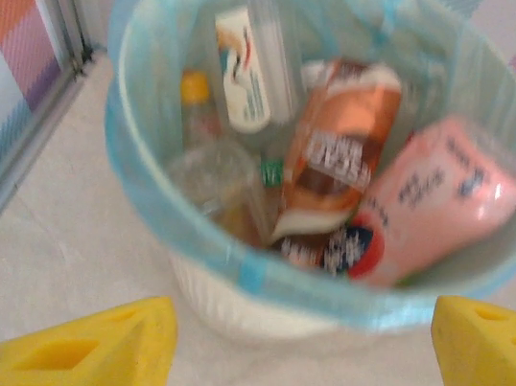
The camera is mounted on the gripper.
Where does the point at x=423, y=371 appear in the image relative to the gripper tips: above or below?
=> Below.
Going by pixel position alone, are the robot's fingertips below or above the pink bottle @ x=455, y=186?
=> Below.
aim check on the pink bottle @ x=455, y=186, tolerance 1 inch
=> Nope.
